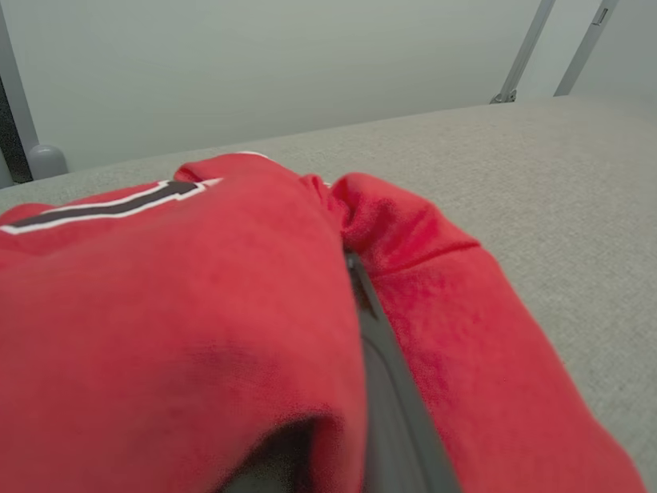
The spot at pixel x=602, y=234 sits 281 mm from the camera.
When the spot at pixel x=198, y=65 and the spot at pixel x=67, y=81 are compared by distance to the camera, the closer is the spot at pixel x=67, y=81.
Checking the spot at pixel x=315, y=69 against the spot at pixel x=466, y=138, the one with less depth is the spot at pixel x=466, y=138.
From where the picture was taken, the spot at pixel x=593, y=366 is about 188 mm away.
